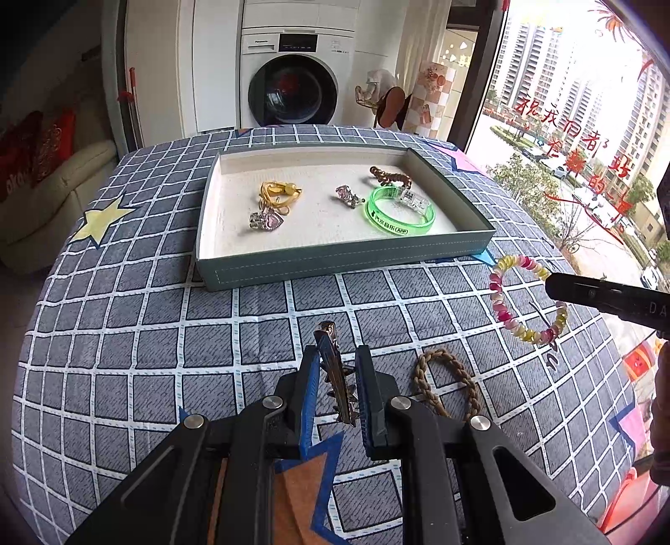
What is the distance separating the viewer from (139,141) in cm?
75.6

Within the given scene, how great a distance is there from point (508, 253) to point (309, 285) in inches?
10.06

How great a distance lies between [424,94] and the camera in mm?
855

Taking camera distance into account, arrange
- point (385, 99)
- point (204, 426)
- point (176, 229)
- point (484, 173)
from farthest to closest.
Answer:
point (385, 99)
point (484, 173)
point (176, 229)
point (204, 426)

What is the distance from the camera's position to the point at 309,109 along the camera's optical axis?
42.81 inches

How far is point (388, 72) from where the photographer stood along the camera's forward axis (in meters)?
1.02

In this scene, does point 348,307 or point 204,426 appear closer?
point 204,426

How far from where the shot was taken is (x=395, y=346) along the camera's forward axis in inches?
7.18

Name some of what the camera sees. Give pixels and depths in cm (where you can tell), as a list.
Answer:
- braided brown band [443,385]
- dark toothed hair clip [337,369]: 12.3 cm

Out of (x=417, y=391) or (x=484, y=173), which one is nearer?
(x=417, y=391)

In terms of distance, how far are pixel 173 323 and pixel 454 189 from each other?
34.0 cm

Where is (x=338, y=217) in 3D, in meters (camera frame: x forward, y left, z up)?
(0.264, -0.001, 0.072)

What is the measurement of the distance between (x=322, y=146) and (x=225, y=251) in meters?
0.21

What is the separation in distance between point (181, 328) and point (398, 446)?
0.17m

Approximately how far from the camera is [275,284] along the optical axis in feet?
0.68

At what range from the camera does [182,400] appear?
136 millimetres

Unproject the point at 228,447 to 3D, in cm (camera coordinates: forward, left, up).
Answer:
(6.2, 3.3, -4.9)

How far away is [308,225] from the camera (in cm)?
25.1
